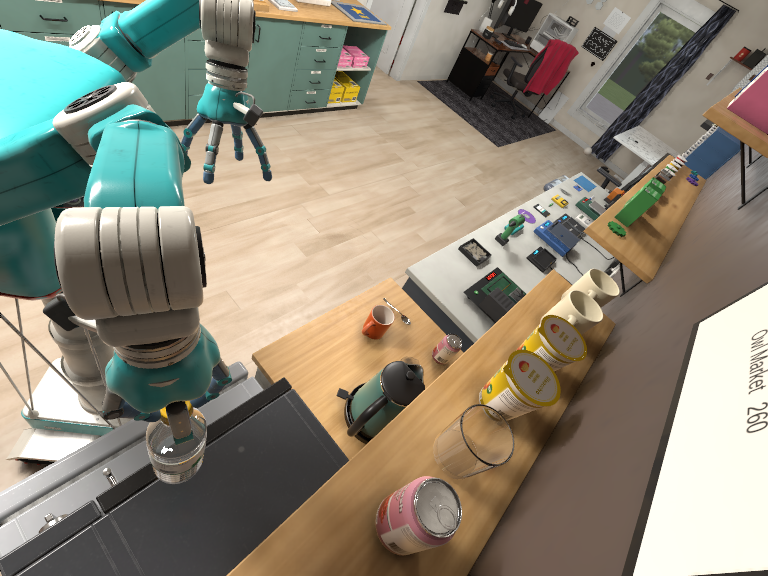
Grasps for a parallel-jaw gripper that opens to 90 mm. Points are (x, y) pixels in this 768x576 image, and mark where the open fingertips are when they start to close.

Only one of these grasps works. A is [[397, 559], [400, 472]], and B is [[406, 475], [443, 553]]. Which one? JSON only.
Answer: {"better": "B", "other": "slips"}

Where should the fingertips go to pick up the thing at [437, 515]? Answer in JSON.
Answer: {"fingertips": [[407, 472], [439, 559]]}

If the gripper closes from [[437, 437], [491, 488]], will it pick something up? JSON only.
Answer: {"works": false, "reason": "slips"}

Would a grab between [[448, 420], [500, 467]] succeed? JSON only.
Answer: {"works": true}

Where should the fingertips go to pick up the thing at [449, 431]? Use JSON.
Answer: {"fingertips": [[457, 410], [495, 473]]}

